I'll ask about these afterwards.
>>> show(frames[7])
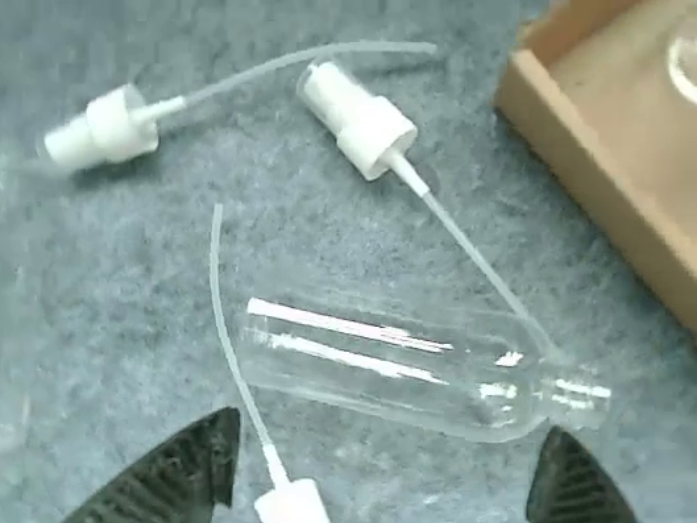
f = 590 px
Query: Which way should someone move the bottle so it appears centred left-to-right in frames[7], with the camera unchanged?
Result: left
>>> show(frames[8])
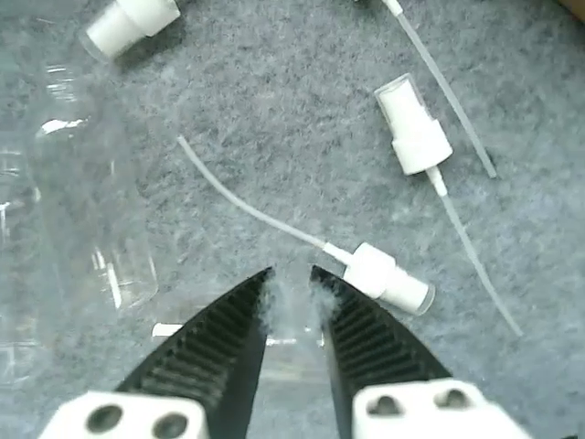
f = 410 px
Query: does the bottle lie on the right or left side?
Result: left
